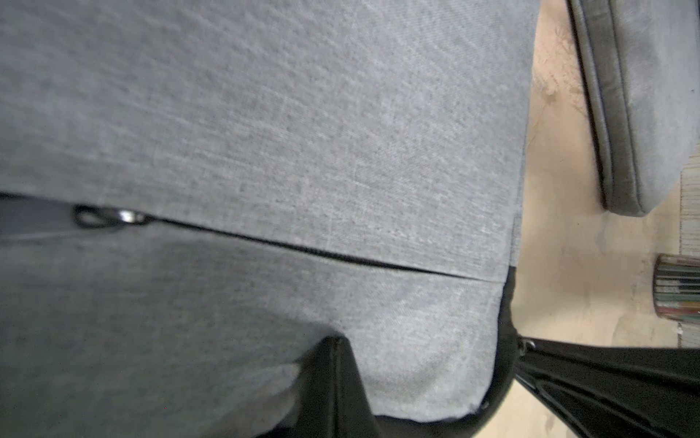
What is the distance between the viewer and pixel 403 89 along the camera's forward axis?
3.94 inches

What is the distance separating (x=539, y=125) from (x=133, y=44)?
0.740 feet

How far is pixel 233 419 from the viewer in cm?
8.1

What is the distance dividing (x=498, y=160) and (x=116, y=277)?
0.161 meters

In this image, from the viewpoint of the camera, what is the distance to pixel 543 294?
17.8 cm

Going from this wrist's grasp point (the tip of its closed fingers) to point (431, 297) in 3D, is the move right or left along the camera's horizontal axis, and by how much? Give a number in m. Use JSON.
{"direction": "right", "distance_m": 0.041}

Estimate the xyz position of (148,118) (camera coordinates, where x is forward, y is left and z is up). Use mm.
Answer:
(63, 50, 23)

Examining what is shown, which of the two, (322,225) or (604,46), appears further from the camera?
(604,46)

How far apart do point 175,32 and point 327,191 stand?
0.058 m

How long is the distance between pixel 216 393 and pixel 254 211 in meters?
0.055

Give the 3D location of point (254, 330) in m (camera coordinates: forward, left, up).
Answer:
(0.080, 0.029, -0.036)

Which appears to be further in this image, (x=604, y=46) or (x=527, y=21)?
(x=604, y=46)

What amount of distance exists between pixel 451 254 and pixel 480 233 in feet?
0.073

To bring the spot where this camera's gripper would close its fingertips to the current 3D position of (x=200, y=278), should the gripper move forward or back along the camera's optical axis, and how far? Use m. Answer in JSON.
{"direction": "back", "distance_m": 0.025}

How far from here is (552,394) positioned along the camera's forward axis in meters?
0.128

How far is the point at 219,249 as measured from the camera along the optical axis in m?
0.071

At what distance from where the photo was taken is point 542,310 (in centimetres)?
17.7

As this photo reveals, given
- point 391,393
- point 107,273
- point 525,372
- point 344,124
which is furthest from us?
point 525,372

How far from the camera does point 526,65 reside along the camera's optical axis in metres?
0.143

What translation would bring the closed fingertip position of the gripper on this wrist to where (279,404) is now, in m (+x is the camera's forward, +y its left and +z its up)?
(-0.009, 0.022, -0.012)

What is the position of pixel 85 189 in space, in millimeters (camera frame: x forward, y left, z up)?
(57, 60, 5)

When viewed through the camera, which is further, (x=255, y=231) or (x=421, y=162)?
(x=421, y=162)

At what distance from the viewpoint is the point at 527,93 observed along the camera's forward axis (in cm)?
14.5

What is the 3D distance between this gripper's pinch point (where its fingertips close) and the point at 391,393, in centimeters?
3.6

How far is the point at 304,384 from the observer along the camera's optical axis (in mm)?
89

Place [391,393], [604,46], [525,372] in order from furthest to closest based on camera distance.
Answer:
1. [604,46]
2. [525,372]
3. [391,393]

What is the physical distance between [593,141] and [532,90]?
10.0 cm
